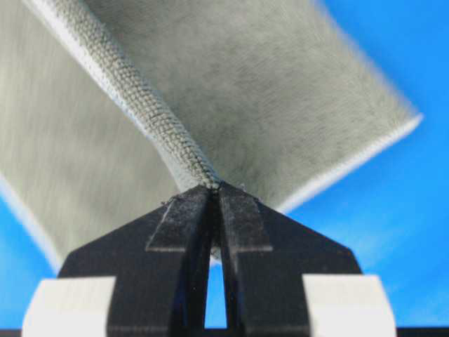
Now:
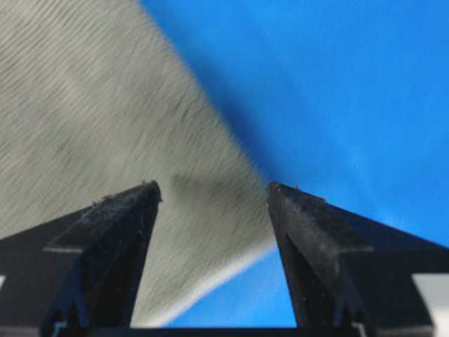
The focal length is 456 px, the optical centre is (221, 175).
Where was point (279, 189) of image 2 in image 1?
on the gripper
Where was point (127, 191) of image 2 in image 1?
on the gripper
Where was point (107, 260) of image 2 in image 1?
on the gripper
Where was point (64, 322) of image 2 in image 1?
on the gripper
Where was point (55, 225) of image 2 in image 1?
on the gripper
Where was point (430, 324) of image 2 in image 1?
on the gripper
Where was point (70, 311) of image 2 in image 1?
on the gripper
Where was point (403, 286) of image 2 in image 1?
on the gripper
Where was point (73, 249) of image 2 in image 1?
on the gripper
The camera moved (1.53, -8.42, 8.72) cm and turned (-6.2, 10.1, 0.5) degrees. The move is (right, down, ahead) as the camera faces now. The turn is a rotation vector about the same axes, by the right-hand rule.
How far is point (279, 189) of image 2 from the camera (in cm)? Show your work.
In image 1: it moves with the camera, so can't triangulate
Depth by eye ≈ 13.9 cm
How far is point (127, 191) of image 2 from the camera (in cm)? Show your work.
In image 1: it moves with the camera, so can't triangulate
Depth by eye ≈ 13.8 cm
